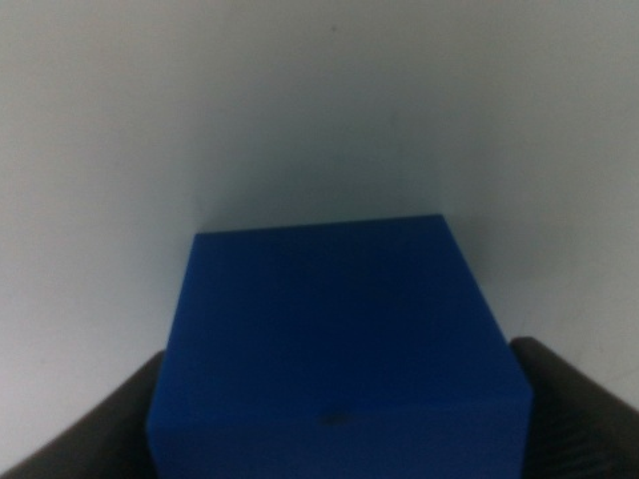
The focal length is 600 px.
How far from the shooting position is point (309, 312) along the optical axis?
0.11 metres

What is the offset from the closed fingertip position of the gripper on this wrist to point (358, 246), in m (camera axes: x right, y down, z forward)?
(0.002, -0.030, 0.007)

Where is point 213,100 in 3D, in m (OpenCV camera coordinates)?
(-0.021, -0.028, 0.121)

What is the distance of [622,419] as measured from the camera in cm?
8.5

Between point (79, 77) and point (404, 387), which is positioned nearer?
point (404, 387)

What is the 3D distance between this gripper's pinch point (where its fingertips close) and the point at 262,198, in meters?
0.04

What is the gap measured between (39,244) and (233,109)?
0.05m

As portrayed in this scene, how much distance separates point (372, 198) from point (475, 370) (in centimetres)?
4.9

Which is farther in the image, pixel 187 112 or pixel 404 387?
pixel 187 112

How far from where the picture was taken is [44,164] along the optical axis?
12.5 cm

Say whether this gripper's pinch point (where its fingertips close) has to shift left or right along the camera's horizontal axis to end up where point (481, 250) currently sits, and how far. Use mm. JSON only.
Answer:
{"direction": "right", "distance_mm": 31}

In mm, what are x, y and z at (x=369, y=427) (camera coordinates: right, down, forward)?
(7, 28, 90)

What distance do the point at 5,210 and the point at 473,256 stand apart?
0.336 ft

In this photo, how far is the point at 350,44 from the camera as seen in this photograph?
0.384ft

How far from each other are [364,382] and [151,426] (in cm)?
3.2

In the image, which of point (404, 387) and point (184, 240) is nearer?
point (404, 387)

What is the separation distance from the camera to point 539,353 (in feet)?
0.36

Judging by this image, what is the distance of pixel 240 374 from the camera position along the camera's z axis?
0.314 feet

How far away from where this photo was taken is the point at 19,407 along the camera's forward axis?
15.1 cm

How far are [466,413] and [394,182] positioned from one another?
0.182ft

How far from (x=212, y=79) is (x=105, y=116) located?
23mm

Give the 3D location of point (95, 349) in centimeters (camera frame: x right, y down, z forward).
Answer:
(-5.3, 2.6, 14.5)

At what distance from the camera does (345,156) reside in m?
0.13

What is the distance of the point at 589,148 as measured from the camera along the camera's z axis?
0.422 ft

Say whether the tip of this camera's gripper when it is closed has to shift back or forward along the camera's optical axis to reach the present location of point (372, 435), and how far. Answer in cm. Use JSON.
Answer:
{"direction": "back", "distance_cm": 2.8}
